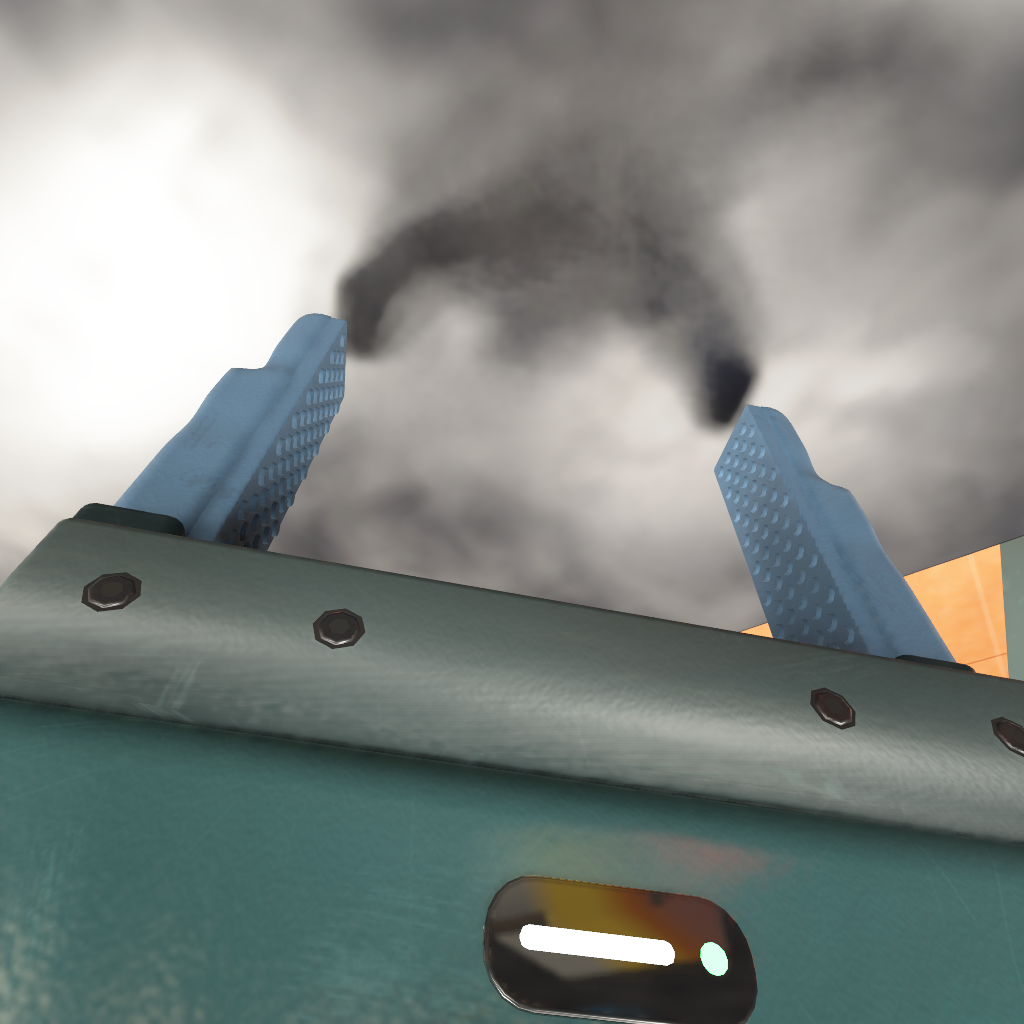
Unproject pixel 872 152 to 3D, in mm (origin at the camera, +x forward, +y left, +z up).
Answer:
(124, -71, 70)

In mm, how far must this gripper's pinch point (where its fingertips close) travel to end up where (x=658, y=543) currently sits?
66

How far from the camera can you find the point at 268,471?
0.325 feet

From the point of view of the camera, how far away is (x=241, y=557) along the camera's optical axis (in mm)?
64

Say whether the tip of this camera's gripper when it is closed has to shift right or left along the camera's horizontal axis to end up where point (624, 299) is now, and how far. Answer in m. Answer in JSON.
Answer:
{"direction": "right", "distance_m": 0.018}

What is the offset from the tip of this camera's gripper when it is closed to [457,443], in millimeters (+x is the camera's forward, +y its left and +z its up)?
(21, 22, -8)

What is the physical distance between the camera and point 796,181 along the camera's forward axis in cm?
12.8

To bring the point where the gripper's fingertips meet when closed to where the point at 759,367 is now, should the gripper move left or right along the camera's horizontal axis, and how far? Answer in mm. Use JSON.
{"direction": "right", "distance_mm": 53}

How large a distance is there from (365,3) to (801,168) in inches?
3.46

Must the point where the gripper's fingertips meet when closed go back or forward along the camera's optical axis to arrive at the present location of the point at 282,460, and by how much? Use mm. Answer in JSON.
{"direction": "back", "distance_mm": 43}

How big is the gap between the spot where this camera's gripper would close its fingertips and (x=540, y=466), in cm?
2.8

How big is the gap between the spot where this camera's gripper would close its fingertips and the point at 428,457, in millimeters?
41

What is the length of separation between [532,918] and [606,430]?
135mm

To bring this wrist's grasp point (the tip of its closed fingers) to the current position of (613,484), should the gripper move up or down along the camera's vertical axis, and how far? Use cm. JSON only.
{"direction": "down", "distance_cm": 1.9}

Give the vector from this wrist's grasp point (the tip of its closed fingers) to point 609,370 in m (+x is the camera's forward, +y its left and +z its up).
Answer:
(0.006, -0.017, 0.008)

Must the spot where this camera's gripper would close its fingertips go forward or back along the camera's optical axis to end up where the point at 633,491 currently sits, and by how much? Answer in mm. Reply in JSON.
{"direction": "forward", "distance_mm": 29}

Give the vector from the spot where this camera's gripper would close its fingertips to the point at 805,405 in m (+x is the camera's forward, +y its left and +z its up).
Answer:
(0.009, -0.067, 0.000)

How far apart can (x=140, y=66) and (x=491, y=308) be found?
0.264 feet

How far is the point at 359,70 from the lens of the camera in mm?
119

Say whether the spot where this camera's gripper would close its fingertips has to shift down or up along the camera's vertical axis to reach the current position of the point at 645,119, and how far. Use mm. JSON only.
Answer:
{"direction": "up", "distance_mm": 49}
